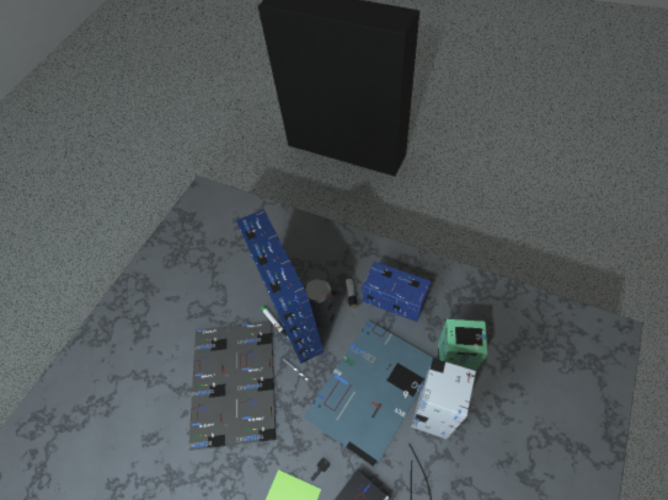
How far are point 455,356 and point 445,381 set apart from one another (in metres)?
0.139

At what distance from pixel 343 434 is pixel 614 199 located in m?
1.682

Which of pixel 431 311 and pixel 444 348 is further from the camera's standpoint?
pixel 431 311

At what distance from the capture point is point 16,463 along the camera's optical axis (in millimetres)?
841

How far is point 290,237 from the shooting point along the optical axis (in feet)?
3.554

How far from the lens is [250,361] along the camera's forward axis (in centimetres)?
90.9

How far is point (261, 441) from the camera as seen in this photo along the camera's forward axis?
2.726ft

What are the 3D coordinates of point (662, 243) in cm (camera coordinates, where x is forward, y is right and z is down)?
(174.8, 130.7, -2.3)

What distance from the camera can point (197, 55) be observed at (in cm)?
264.9

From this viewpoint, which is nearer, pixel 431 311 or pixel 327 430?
pixel 327 430

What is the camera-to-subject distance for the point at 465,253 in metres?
1.790

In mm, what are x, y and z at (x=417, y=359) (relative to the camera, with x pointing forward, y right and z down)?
(885, 170, 224)

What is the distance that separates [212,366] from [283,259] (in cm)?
34.1

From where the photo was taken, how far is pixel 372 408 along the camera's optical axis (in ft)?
2.754

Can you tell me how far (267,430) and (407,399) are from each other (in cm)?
27.8

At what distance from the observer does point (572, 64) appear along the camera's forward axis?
236.4 cm

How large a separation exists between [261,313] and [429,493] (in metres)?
0.490

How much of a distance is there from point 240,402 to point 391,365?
1.025 ft

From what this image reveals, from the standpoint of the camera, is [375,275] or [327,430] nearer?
[327,430]

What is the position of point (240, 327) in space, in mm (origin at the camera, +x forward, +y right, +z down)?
(953, -204, 170)

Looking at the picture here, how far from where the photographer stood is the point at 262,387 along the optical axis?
878mm
